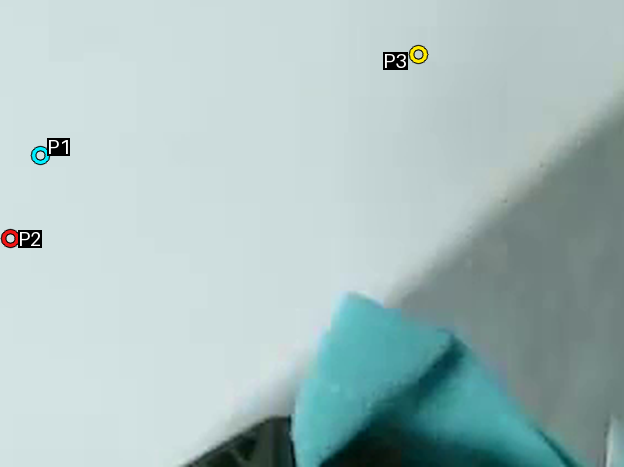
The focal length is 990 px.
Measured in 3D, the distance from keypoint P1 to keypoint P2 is 4.9cm.
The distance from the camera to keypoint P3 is 55.1cm.
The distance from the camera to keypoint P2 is 53.2cm.
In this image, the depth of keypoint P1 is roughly 51.9cm.
